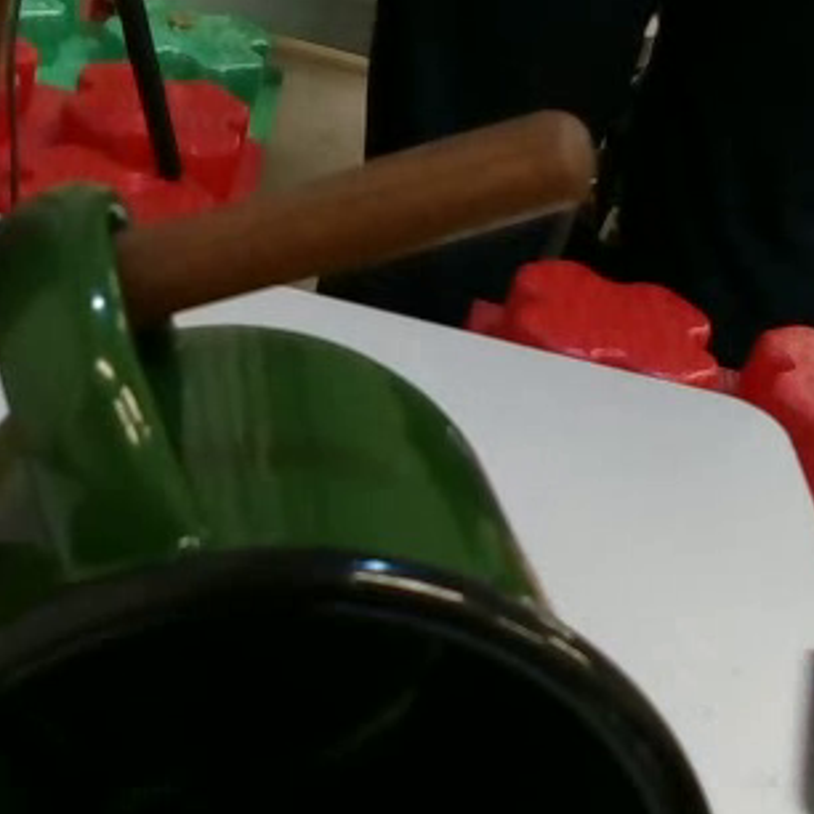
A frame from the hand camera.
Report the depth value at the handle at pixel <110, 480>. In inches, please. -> I'd say 5.7 inches.
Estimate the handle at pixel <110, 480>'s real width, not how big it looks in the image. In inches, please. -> 0.5 inches, roughly.
